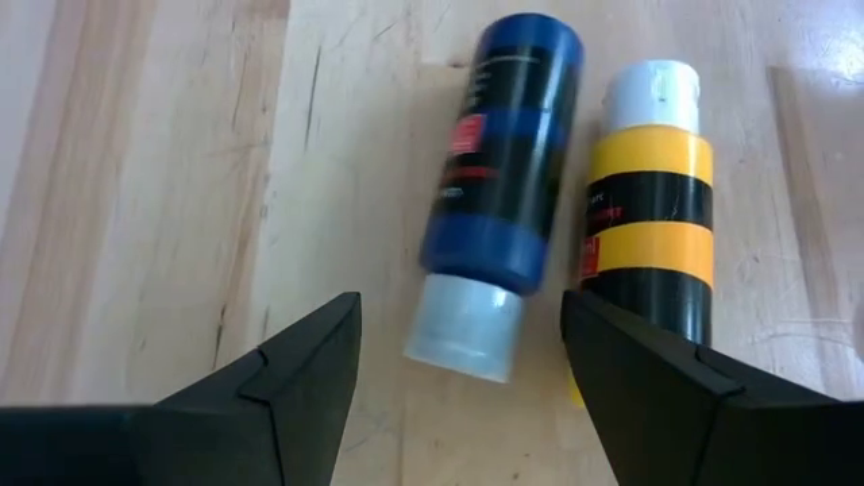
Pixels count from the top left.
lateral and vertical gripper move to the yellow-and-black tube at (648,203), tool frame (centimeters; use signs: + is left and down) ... [-4.5, -2.6]
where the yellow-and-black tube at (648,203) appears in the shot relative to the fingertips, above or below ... above
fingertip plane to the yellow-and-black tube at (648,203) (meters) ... 0.011
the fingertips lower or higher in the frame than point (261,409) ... higher
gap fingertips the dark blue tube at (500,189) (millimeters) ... 32
